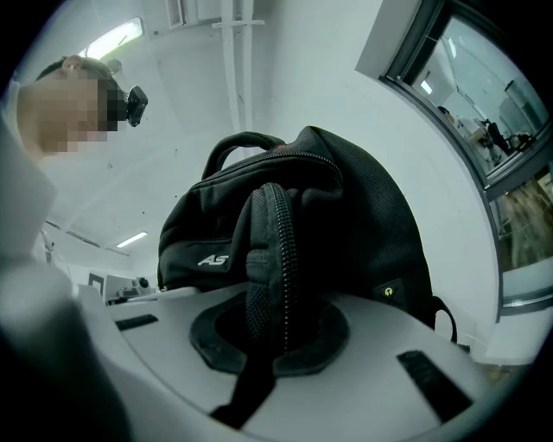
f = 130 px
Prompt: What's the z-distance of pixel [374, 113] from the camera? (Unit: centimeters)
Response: 45.8 centimeters

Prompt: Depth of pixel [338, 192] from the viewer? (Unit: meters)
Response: 0.101 meters

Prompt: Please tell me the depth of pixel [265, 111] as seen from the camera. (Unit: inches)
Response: 60.8 inches

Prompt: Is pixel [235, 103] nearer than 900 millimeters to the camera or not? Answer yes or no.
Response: no

